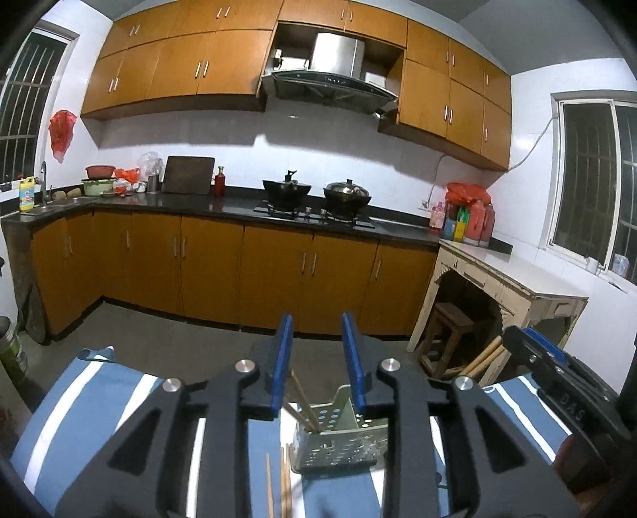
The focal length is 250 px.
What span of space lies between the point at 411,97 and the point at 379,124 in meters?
0.41

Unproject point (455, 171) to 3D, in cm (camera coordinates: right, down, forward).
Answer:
(123.3, -79.6, 183.6)

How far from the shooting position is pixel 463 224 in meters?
1.74

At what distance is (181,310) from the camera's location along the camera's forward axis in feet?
4.59

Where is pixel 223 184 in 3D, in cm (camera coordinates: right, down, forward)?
(-69.8, -56.1, 165.5)

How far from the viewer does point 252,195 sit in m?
1.73

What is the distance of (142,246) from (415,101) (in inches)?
78.50

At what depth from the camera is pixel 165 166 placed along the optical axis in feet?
5.18

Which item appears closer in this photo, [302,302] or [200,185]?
[302,302]

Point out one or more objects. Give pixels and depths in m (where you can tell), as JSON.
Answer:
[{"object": "pale side table", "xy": [510, 279], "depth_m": 0.779}, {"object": "blue-and-white striped cloth", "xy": [92, 407]}, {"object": "pale green perforated utensil holder", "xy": [340, 442], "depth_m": 0.211}, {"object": "wooden stool", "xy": [448, 339]}]

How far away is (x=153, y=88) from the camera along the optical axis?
1.07 m

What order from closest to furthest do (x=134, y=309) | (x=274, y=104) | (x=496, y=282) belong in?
(x=496, y=282) → (x=134, y=309) → (x=274, y=104)

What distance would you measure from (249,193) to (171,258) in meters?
0.76

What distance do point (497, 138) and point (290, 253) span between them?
1.89 meters

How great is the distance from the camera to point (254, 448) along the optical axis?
0.895ft

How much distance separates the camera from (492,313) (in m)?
1.25

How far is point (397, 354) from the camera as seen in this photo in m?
1.50

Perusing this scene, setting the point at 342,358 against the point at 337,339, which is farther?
the point at 337,339
